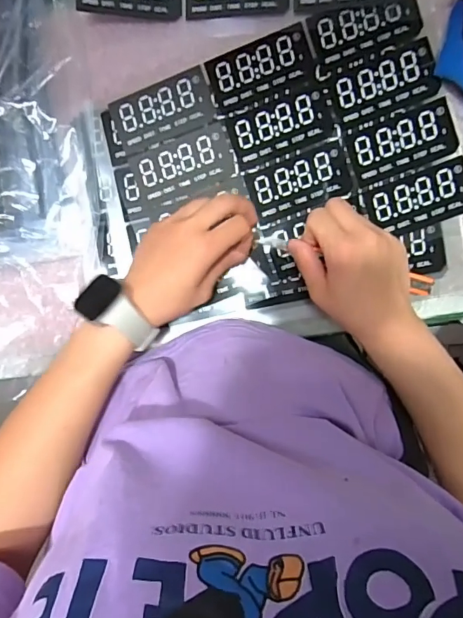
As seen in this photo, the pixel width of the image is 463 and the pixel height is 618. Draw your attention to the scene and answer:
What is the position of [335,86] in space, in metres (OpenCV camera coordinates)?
(0.091, -0.195, 0.414)

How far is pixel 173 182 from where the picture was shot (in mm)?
426

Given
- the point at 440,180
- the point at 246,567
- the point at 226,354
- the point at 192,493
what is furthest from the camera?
the point at 440,180

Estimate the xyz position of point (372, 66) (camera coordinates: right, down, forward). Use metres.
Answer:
(0.122, -0.210, 0.413)

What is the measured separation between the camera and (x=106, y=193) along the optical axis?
43.1 cm

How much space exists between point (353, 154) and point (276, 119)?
0.076m

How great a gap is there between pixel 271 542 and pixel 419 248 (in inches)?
12.45

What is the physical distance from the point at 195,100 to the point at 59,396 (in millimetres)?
286

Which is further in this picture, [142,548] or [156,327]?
[156,327]

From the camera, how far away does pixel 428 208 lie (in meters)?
0.417

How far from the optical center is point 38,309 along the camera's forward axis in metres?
0.401

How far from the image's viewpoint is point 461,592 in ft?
0.568

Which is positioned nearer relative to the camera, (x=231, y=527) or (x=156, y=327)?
(x=231, y=527)

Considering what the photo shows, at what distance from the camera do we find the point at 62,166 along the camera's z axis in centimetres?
41.8

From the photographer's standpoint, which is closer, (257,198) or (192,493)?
(192,493)

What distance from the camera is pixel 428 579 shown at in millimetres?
175

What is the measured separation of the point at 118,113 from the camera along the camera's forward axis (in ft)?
1.386

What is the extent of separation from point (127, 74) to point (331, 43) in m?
0.184

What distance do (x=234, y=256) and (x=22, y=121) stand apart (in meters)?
0.225

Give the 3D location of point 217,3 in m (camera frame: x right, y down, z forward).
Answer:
(-0.013, -0.267, 0.416)

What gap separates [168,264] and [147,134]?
5.68 inches

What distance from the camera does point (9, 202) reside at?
41.7cm

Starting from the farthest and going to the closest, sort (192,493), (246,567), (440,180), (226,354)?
1. (440,180)
2. (226,354)
3. (192,493)
4. (246,567)
